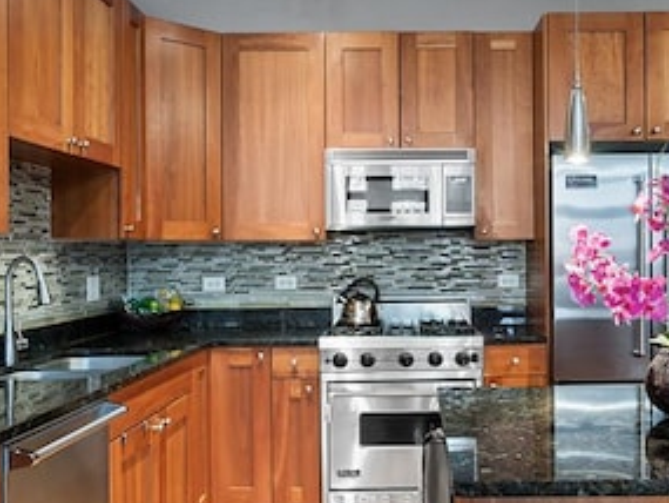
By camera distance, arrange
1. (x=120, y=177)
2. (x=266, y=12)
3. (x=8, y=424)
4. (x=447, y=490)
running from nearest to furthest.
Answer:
(x=447, y=490) < (x=8, y=424) < (x=120, y=177) < (x=266, y=12)

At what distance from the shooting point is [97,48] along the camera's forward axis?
11.0 ft

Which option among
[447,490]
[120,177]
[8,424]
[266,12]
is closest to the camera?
[447,490]

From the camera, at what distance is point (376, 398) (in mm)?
3770

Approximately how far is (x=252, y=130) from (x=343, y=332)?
1113 millimetres

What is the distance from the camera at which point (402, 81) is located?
4046 mm

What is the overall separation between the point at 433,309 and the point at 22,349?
1.99 metres

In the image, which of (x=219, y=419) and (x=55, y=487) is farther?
(x=219, y=419)

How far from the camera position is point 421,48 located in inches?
159

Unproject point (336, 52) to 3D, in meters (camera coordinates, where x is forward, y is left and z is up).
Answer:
(4.07, -0.02, 0.99)

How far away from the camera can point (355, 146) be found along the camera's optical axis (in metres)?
4.07

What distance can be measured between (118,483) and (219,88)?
2.12m

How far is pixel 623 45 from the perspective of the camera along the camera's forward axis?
370cm

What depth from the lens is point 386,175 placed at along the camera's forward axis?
402 centimetres

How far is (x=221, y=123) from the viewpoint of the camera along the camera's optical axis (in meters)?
4.12

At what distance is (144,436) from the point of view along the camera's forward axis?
2.93m

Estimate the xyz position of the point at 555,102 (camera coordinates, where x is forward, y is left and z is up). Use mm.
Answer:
(3714, -1033, 696)

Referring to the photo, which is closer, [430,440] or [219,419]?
[430,440]

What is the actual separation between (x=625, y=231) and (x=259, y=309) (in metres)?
1.94

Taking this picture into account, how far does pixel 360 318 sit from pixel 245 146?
3.39 ft

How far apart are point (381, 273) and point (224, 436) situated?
1170 mm

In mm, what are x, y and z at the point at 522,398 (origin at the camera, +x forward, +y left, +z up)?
(2168, -511, -397)

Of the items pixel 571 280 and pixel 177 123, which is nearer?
pixel 571 280
